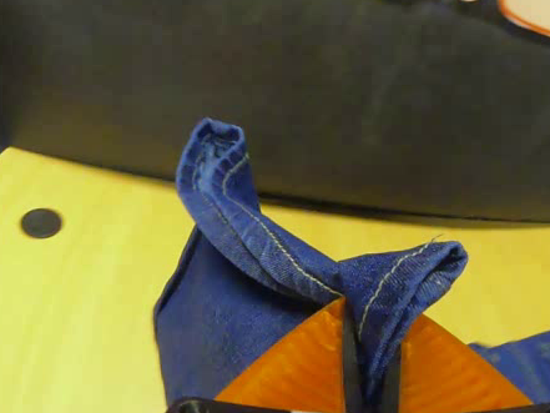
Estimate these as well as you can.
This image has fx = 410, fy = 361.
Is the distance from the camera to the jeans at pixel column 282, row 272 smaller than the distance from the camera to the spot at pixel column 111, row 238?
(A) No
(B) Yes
B
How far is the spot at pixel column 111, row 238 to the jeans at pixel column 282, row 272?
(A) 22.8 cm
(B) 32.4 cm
B
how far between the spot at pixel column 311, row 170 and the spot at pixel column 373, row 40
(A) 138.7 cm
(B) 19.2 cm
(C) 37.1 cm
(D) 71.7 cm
B
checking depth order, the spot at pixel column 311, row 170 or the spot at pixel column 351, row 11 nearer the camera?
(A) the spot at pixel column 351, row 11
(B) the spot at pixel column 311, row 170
A
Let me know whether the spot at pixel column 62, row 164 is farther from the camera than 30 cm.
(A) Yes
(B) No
A
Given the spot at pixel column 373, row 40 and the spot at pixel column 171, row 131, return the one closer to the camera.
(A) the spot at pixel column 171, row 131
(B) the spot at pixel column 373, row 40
B
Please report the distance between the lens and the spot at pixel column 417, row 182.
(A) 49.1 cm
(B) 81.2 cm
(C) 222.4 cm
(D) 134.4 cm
A
